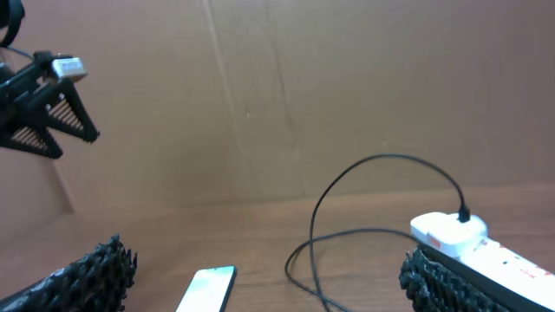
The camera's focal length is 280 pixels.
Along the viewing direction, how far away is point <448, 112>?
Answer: 54cm
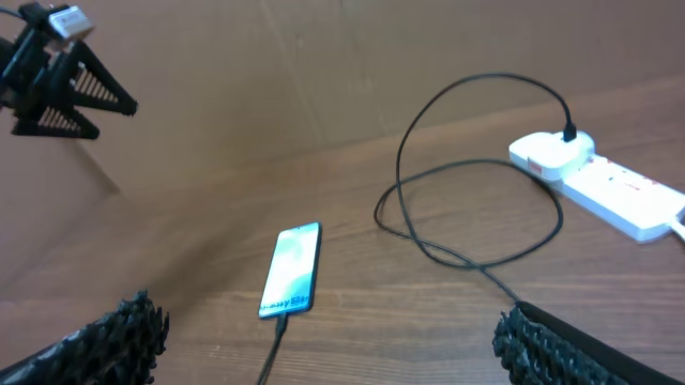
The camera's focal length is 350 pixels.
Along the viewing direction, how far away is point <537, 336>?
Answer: 8cm
